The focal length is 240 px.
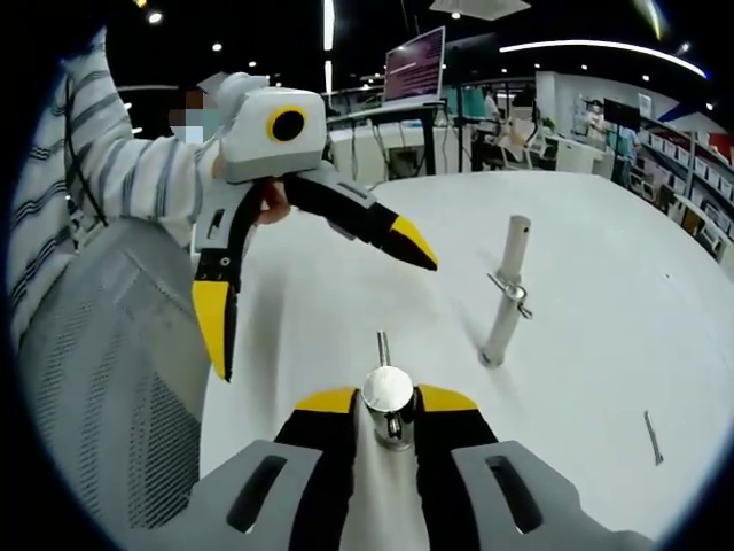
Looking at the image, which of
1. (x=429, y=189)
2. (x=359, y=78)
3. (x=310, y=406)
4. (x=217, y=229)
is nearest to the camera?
(x=310, y=406)

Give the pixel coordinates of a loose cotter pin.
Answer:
[653,436]

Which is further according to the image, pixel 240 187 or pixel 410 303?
pixel 410 303

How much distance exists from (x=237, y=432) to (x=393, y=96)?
2.893 feet

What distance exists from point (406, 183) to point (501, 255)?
0.304 meters

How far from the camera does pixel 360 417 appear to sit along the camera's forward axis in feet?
0.428

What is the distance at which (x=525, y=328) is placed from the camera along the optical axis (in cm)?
16.4

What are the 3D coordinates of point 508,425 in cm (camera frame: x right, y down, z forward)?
(7.7, 8.6, 11.0)

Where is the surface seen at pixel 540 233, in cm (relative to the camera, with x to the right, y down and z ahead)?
(22.0, -6.4, 27.3)

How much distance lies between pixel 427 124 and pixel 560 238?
2.035ft

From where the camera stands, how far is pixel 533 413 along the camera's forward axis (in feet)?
0.365

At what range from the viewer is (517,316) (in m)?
0.114

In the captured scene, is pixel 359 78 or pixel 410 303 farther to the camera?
pixel 359 78

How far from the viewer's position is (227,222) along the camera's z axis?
119 millimetres

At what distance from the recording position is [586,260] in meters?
0.219

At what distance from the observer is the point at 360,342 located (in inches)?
6.95

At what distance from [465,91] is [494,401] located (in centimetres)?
192.0

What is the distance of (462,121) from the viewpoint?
143.9cm
